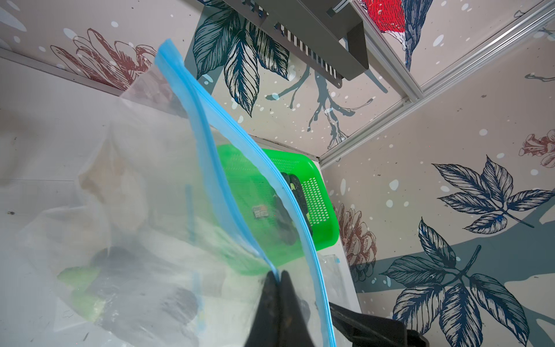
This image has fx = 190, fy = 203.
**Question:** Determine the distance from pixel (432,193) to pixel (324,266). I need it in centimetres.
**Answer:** 37.4

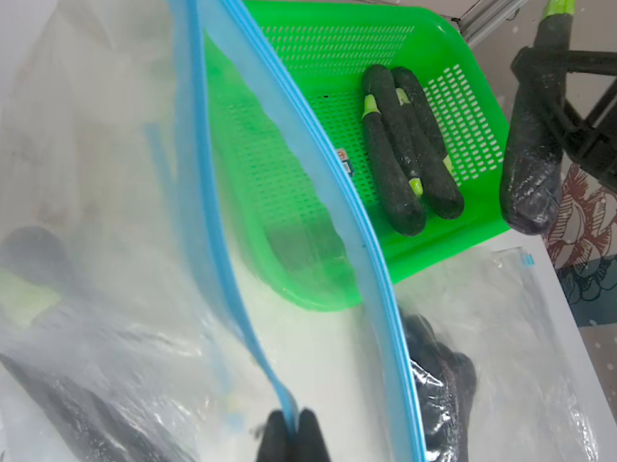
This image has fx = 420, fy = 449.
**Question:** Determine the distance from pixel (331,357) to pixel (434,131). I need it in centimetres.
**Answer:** 30.2

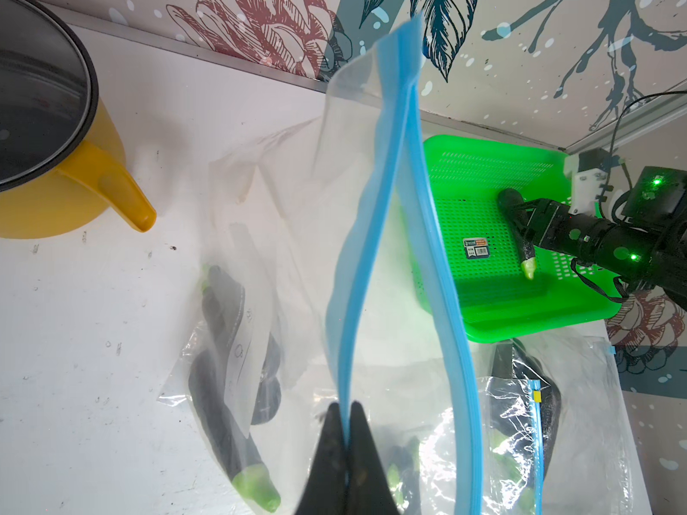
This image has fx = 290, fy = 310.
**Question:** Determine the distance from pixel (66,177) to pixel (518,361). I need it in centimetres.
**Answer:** 53.9

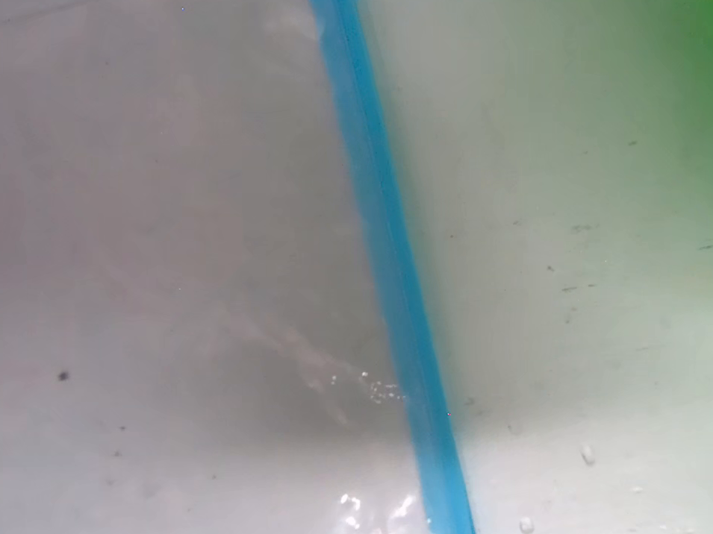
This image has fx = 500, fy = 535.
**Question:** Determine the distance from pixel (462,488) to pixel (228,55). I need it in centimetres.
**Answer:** 12.4

